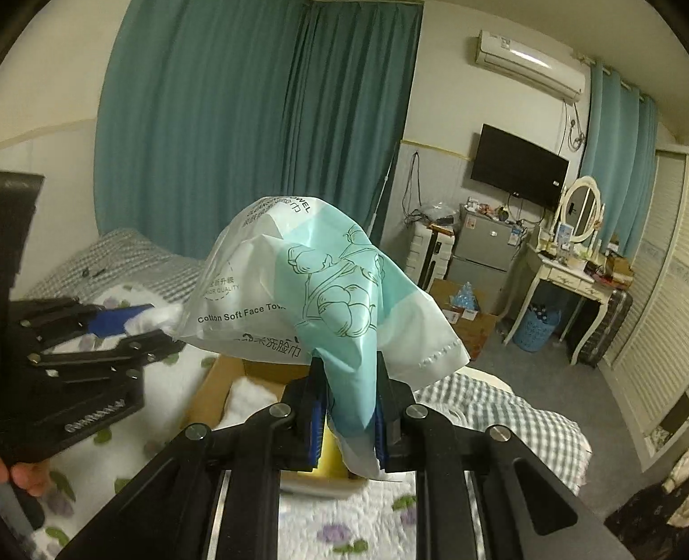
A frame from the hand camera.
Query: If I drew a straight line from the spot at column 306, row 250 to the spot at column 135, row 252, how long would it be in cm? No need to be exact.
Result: 92
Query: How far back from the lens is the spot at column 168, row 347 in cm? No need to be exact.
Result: 14
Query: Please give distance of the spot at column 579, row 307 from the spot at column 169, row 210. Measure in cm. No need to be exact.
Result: 291
